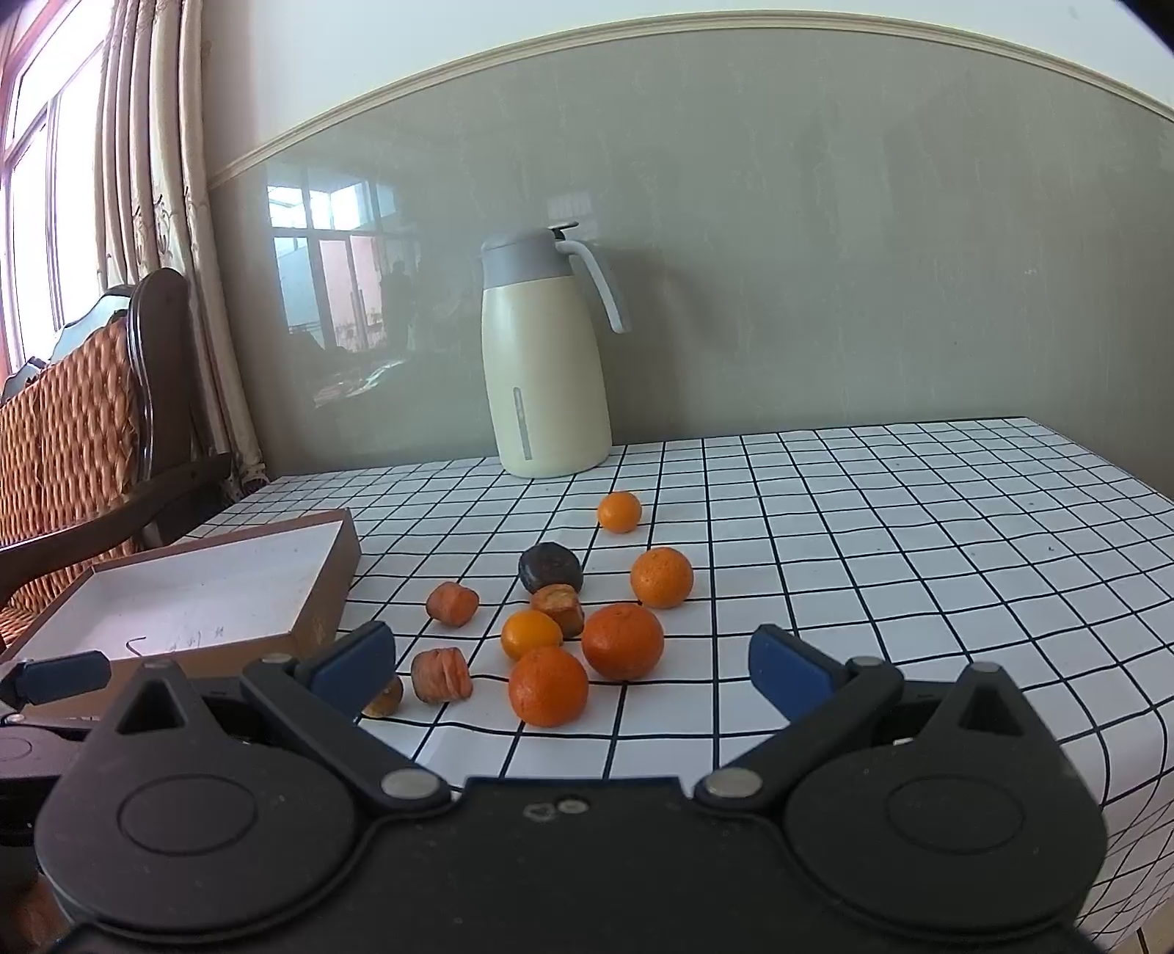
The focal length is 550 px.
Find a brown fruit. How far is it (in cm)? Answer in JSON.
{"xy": [450, 604], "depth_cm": 34.2}
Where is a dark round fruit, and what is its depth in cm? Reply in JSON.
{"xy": [544, 564], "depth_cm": 36.4}
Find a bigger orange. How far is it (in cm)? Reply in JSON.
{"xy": [621, 634], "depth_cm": 26.7}
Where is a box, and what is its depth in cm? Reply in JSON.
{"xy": [213, 604], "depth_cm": 41.0}
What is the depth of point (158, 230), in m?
0.675
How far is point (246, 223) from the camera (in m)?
0.714
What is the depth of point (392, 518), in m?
0.564
